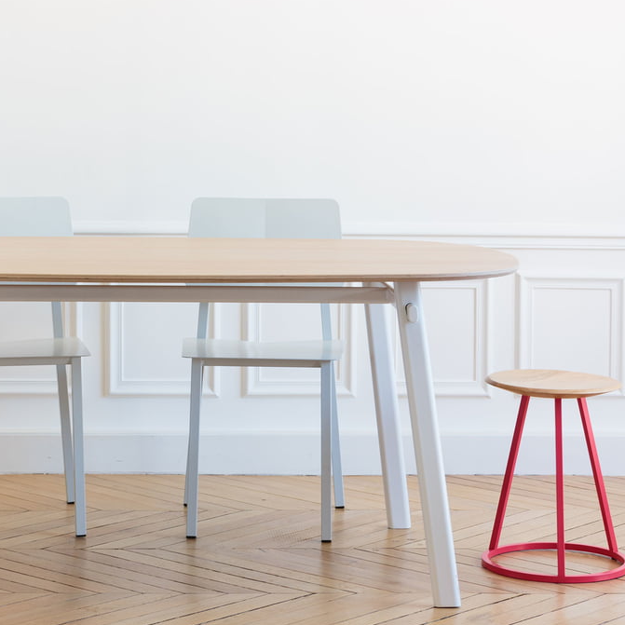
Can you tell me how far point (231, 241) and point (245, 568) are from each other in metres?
0.89

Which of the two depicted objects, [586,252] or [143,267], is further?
[586,252]

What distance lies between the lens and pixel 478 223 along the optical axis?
247 inches

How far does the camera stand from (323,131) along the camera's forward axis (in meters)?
6.23

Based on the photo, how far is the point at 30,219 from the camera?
18.4 feet

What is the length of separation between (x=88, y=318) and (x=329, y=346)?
1.29m

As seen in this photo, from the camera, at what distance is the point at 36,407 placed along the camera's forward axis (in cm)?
631

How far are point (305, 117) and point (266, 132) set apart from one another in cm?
13

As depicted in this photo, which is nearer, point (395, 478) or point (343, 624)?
point (343, 624)

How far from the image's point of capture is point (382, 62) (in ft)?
20.3

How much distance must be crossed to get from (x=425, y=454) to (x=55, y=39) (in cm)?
267

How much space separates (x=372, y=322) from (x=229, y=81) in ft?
4.47

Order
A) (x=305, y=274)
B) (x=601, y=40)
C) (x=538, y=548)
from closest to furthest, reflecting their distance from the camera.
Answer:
(x=305, y=274) < (x=538, y=548) < (x=601, y=40)

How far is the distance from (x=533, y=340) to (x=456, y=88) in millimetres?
854

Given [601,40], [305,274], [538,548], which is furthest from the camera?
[601,40]

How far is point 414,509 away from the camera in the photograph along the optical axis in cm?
558

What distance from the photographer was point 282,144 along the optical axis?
623 centimetres

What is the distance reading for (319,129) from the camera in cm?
623

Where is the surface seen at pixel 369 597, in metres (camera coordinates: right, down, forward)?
(0.12, 0.62, 4.25)

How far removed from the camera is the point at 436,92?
6.22 m

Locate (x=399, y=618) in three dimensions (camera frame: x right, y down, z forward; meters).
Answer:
(0.18, 0.63, 4.03)

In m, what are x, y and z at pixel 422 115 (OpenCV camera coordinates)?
(0.35, -0.63, 6.23)

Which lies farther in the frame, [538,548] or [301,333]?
[301,333]
